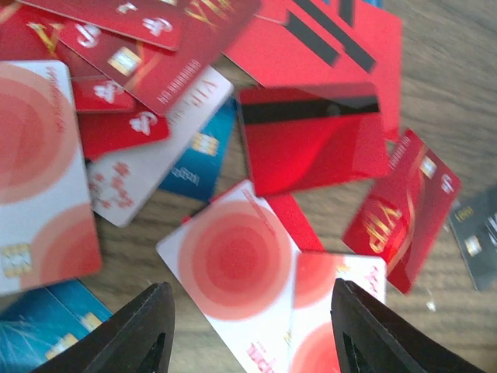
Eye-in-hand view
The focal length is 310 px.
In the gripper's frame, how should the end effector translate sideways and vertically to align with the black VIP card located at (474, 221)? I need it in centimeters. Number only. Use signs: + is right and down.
14.2, 2.8
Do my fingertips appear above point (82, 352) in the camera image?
yes
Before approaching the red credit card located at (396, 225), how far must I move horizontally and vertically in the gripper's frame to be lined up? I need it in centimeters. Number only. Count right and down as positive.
8.2, 2.1
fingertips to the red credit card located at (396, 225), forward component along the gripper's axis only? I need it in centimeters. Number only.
7.7
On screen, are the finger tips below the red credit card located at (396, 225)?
yes
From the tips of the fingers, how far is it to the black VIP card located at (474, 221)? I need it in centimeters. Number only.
17.4
